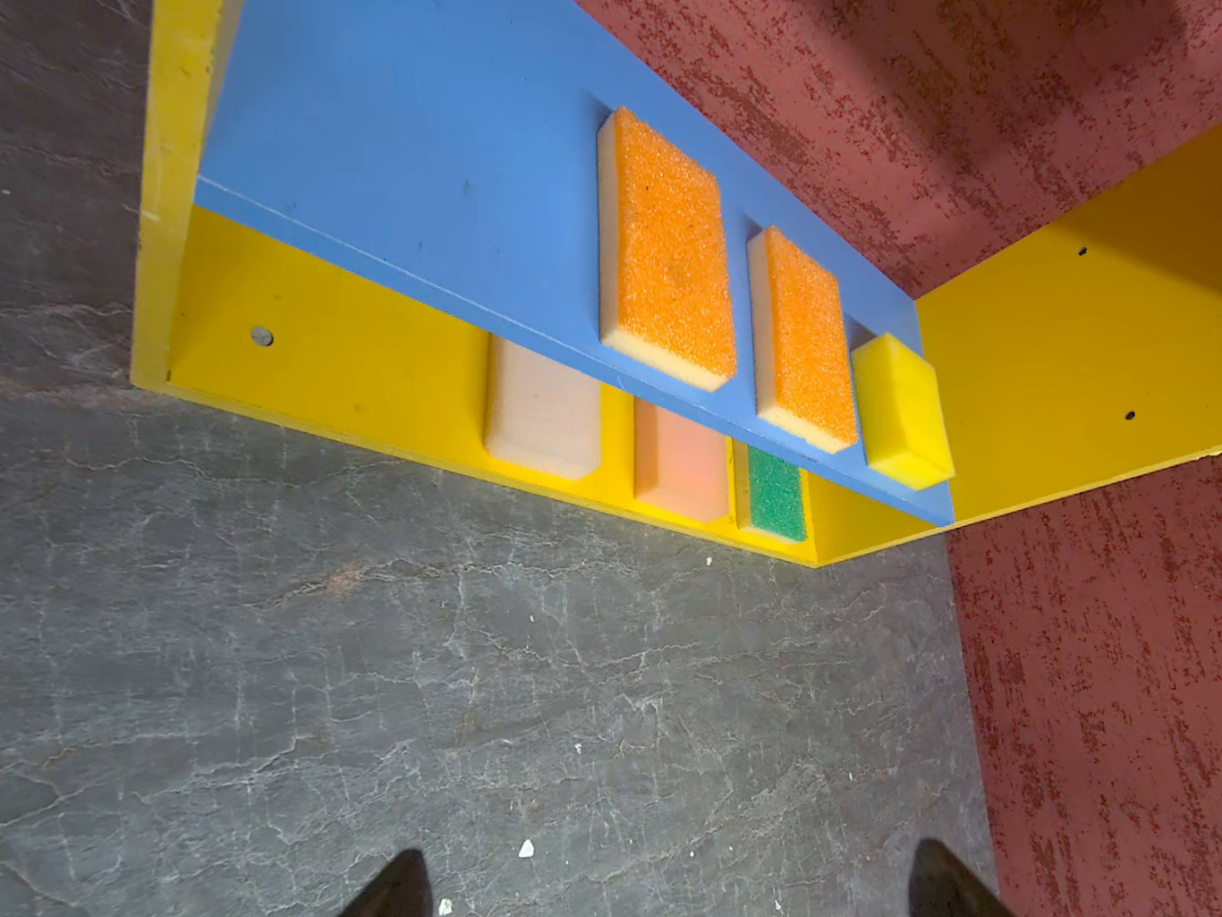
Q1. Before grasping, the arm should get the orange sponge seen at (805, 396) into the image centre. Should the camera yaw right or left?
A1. right

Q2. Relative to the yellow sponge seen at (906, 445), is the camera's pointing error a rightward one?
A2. no

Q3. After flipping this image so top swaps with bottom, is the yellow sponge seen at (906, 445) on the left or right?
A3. right

